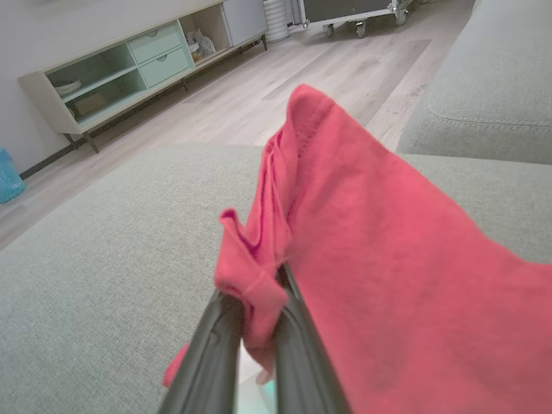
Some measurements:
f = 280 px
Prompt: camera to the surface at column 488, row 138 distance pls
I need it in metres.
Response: 0.391m or so.

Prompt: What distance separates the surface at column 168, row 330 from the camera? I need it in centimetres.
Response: Approximately 18.1cm.

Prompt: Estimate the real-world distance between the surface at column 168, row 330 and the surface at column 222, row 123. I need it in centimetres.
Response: Looks like 150.6cm.

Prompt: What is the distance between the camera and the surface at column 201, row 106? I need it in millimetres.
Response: The camera is 1925mm from the surface at column 201, row 106.

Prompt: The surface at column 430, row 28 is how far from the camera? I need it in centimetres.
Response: Estimated at 205.8cm.

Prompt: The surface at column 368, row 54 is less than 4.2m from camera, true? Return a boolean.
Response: True

